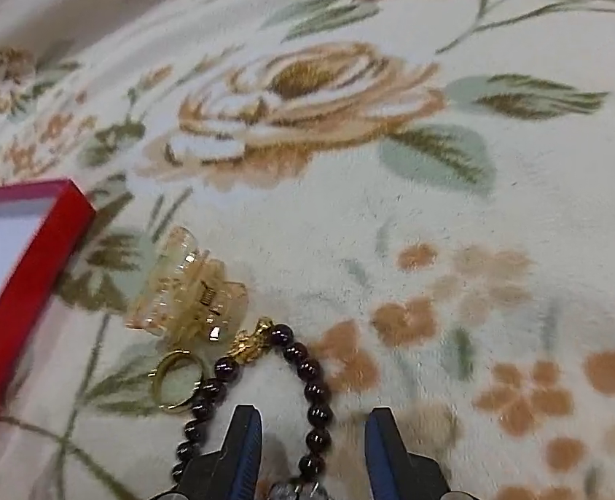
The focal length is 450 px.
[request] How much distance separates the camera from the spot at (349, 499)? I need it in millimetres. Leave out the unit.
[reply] 108
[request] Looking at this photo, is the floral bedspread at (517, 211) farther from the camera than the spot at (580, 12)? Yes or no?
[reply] no
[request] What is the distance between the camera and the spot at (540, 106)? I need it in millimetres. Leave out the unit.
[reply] 167
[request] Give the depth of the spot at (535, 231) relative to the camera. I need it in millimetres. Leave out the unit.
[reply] 135
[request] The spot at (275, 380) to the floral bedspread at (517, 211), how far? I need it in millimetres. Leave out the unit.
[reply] 99
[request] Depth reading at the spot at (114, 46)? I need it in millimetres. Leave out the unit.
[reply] 372
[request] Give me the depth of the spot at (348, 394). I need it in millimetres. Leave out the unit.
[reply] 126
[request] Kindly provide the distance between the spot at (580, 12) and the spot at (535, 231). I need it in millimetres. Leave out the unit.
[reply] 180
